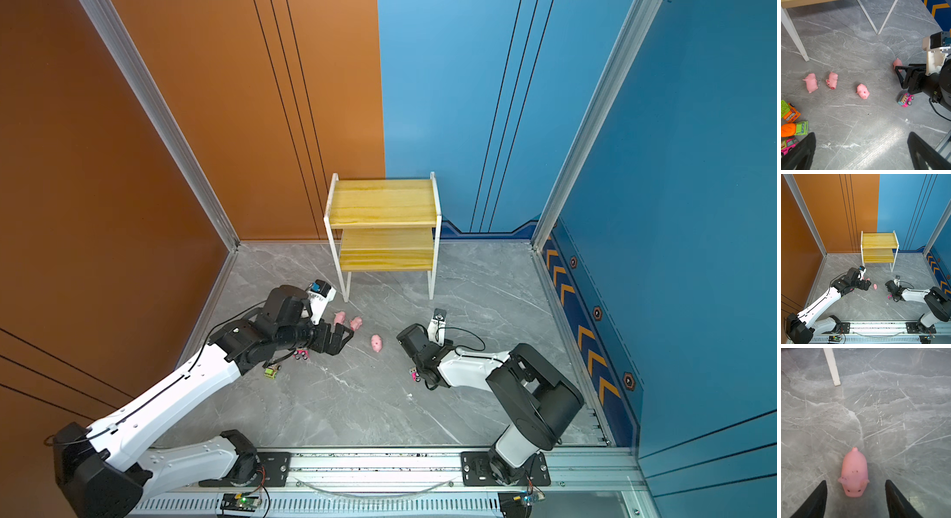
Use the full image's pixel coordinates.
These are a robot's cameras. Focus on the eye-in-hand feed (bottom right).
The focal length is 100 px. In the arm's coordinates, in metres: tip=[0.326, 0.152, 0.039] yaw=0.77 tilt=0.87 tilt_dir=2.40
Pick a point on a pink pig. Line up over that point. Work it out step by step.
Pink pig: at (854, 474)
Where the gripper would land: (855, 483)
Gap right in the image ≈ -0.002 m
Gap up in the image ≈ 0.008 m
Image right, in the arm's axes = (cos(yaw), sin(yaw)) = (cos(0.77), sin(0.77)) = (0.718, 0.696)
Image up, in the arm's axes = (-sin(yaw), cos(yaw)) = (-0.696, 0.718)
Move = gap right × image right + gap up × image up = -0.002 × (0.718, 0.696) + 0.008 × (-0.696, 0.718) = (-0.007, 0.004) m
New position = tip + move = (0.326, 0.152) + (-0.007, 0.004) = (0.319, 0.156) m
Length of the move = √((-0.007)² + 0.004²) = 0.008 m
Lined up before the move (within 0.02 m)? 0.008 < 0.02, so yes
